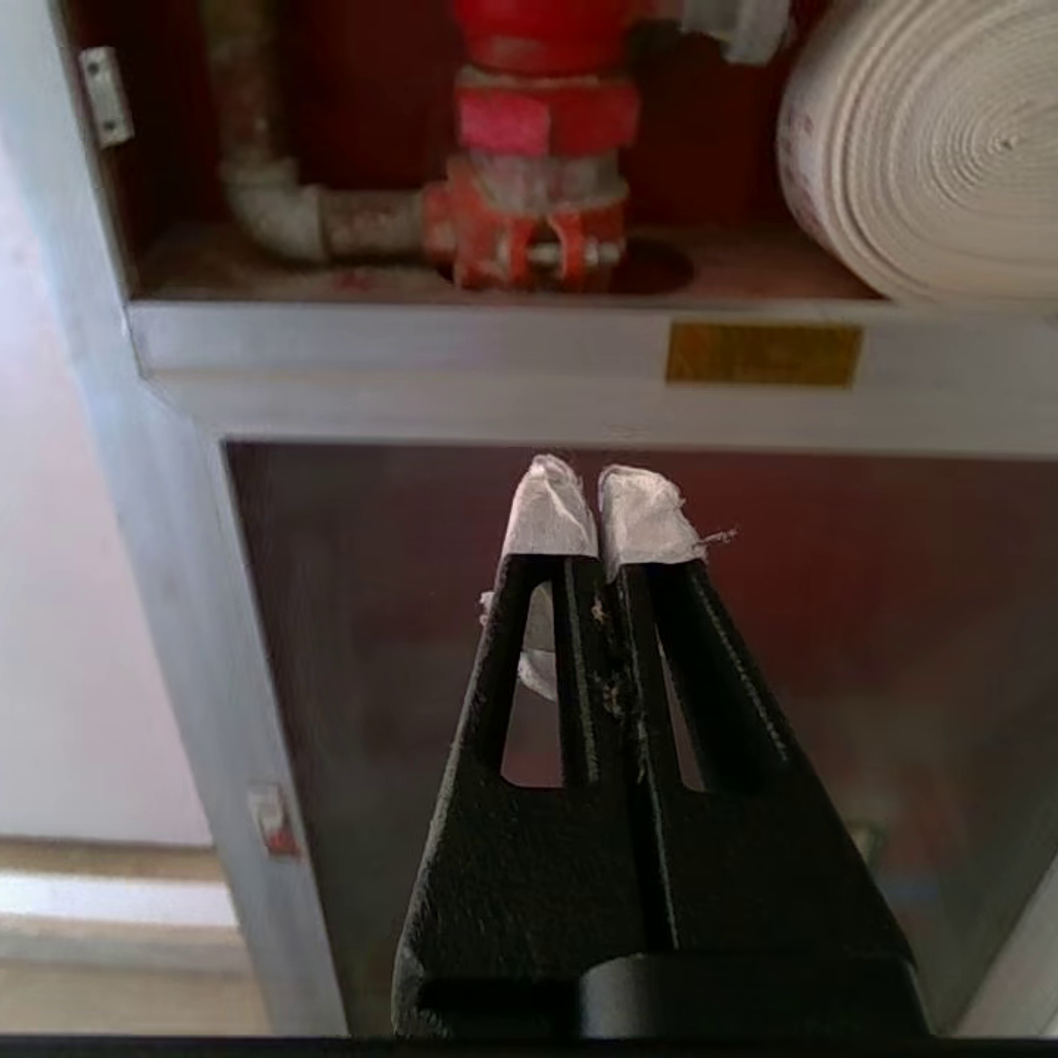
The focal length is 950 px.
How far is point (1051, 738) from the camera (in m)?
0.62
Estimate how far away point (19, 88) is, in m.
0.41
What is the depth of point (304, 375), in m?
0.48
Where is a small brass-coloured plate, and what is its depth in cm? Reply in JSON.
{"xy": [763, 351], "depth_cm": 46.2}
